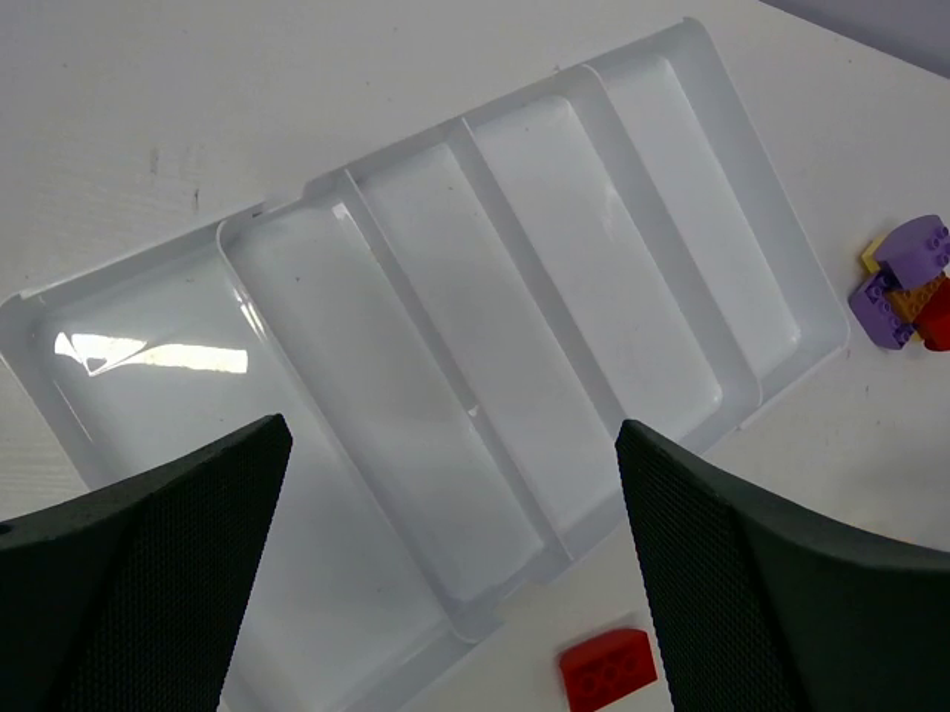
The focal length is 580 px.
Distance from the fingertips to the red lego at (604, 668): twenty-nine centimetres.
